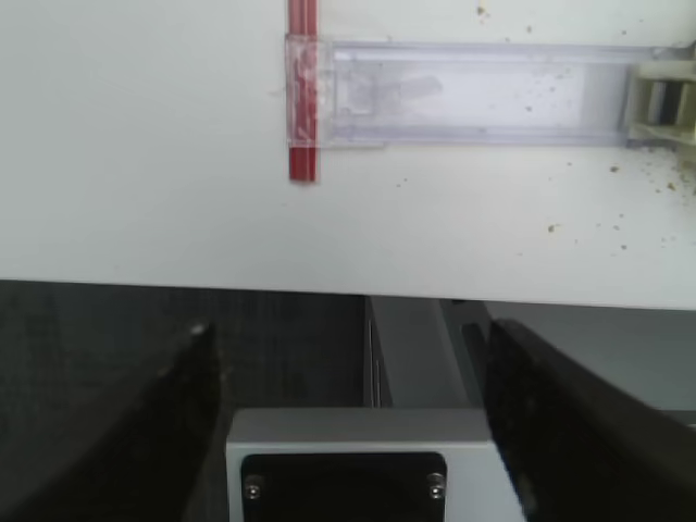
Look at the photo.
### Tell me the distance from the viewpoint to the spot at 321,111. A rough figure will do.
20 centimeters

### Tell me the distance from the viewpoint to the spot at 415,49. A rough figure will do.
19 centimeters

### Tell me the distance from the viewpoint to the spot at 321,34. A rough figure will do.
19 centimeters

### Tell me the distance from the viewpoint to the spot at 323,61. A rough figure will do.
20 centimeters

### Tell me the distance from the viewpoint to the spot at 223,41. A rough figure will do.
19 centimeters

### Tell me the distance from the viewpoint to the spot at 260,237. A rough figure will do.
22 centimeters

